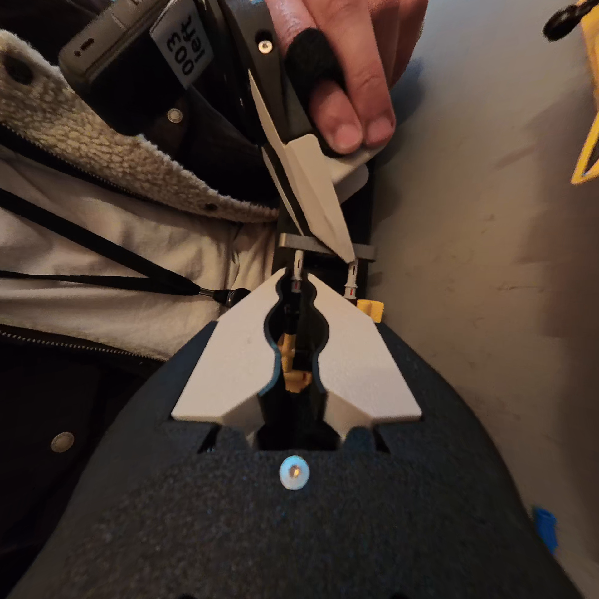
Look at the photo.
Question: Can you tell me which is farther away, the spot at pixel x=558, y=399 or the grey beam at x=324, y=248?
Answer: The grey beam at x=324, y=248 is further away.

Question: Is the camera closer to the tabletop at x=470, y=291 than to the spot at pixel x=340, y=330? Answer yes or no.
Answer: No

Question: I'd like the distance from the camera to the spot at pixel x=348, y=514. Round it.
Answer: The camera is 2 inches from the spot at pixel x=348, y=514.

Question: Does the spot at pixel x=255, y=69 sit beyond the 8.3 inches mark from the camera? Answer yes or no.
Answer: No

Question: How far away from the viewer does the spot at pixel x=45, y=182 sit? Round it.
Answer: I'd say 10 inches.

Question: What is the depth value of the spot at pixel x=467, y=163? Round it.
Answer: That's 5 inches.

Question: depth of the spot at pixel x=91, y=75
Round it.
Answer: That's 5 inches.

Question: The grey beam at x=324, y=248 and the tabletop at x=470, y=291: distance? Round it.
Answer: It's about 3 inches.

